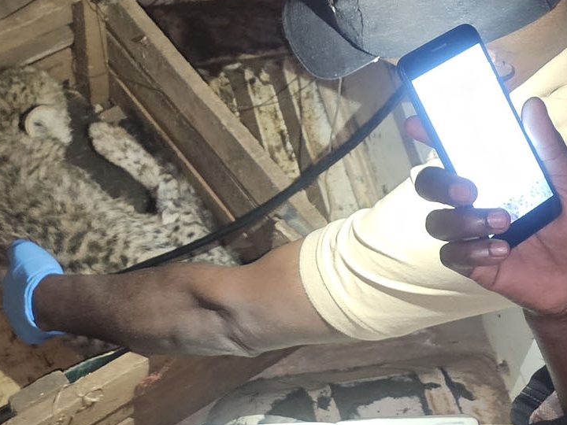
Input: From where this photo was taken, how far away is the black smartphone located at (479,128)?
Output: 669 mm
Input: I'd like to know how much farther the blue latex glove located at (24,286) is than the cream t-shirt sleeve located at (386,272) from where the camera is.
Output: 294 mm
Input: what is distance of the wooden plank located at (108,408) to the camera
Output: 885 mm
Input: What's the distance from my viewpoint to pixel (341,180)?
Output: 1241 mm
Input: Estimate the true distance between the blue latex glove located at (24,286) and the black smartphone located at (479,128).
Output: 525 mm
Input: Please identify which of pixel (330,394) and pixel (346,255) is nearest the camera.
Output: pixel (346,255)
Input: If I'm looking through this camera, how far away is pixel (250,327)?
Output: 796 mm
